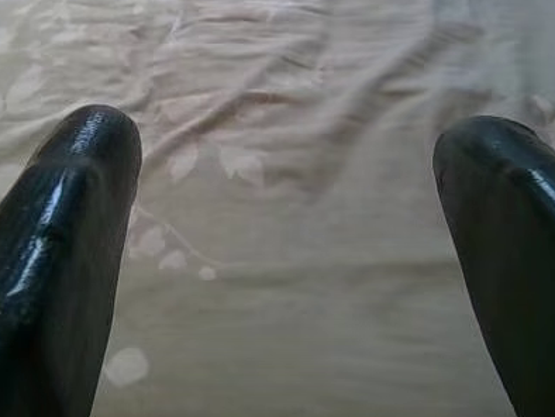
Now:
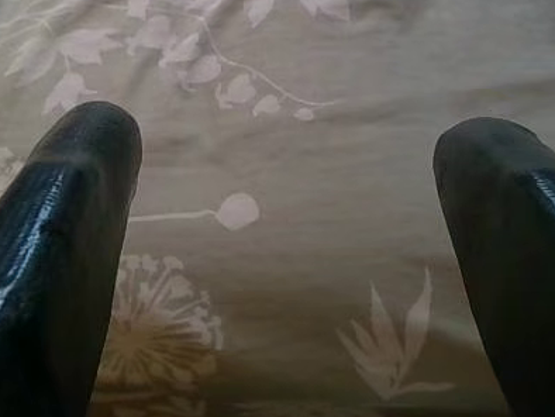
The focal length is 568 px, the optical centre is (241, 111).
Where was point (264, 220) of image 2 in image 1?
[151, 378]
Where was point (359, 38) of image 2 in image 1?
[268, 204]
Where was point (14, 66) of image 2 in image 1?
out of view
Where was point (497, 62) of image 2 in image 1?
[389, 241]
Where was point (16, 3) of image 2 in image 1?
out of view
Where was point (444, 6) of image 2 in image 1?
[348, 183]
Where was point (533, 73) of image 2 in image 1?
[419, 255]
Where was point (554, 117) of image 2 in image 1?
[434, 299]
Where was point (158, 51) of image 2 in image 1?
hidden
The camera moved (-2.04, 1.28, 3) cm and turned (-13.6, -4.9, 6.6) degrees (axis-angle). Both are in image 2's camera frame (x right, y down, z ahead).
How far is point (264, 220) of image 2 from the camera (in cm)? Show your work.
In image 1: (151, 378)
Lens distortion: small
Corrected for the turn = (151, 378) rotated by (13.6, 4.9, -6.6) degrees = (227, 231)
Parallax in x = 227 - 264 = -37 px
Pixels from centre = 227 - 241 = -14 px
Depth = (focal length * move right - pixels from centre * move ahead) / parallax = (568 * (-2.04) - (-14) * 3) / (-37) = (-1158.72 - (-42)) / (-37) = -1116.72 / (-37) = 30.2 cm
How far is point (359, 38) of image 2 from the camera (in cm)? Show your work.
In image 1: (268, 204)
Lens distortion: small
Corrected for the turn = (268, 204) rotated by (13.6, 4.9, -6.6) degrees = (319, 62)
Parallax in x = 319 - 359 = -40 px
Pixels from centre = 319 - 241 = 78 px
Depth = (focal length * move right - pixels from centre * move ahead) / parallax = (568 * (-2.04) - 78 * 3) / (-40) = (-1158.72 - 234) / (-40) = -1392.72 / (-40) = 34.8 cm
